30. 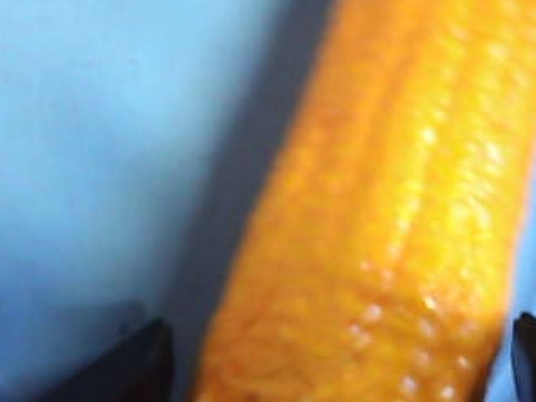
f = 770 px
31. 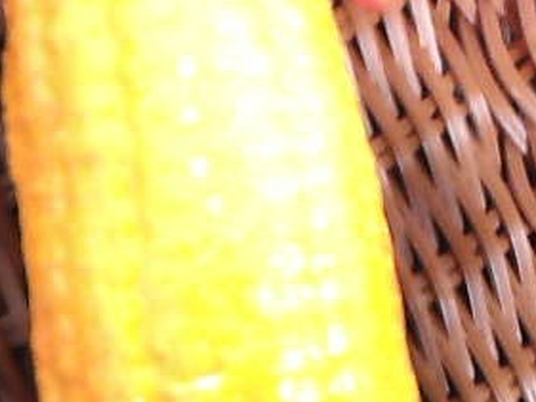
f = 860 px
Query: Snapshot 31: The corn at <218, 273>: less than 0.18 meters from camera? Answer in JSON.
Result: {"answer": true}
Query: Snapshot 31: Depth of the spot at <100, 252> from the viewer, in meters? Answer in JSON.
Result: {"answer_m": 0.083}
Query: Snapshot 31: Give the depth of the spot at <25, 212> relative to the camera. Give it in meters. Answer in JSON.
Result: {"answer_m": 0.090}
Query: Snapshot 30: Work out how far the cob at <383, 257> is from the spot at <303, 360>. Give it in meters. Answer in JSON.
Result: {"answer_m": 0.020}
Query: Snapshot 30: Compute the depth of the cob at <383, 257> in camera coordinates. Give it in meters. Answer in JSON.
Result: {"answer_m": 0.117}
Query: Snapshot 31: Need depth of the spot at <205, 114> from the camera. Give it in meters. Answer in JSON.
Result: {"answer_m": 0.082}
